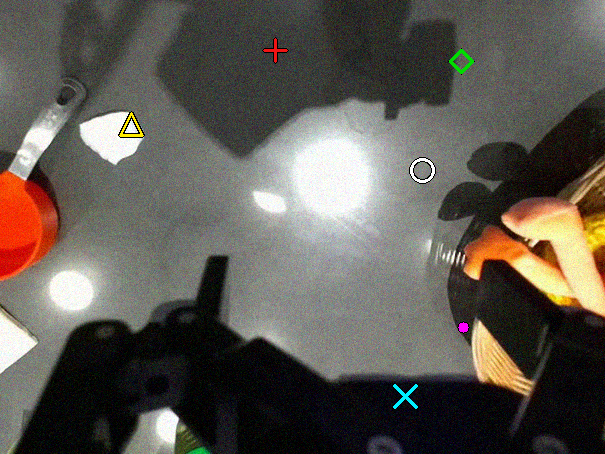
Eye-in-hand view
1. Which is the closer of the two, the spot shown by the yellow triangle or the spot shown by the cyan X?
Should be the spot shown by the cyan X.
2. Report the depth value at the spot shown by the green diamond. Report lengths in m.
Close to 0.302 m.
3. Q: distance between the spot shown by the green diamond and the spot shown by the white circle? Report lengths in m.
approx 0.073 m
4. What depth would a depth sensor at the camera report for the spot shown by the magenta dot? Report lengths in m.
About 0.365 m.
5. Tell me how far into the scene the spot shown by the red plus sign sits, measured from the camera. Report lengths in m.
Looks like 0.300 m.
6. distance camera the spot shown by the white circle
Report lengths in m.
I'd say 0.326 m.
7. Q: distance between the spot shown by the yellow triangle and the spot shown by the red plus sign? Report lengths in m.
Best guess: 0.112 m.
